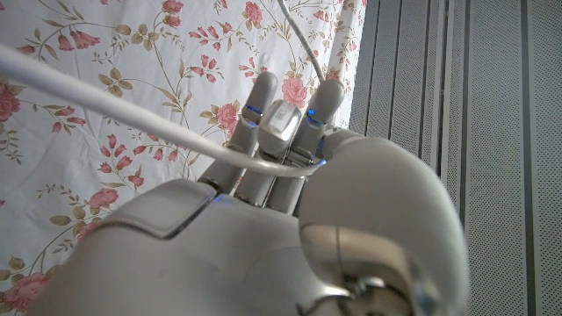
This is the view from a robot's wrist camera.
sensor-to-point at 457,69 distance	41.7 inches
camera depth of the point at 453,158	38.8 inches
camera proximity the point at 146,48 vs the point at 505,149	the point at 146,48
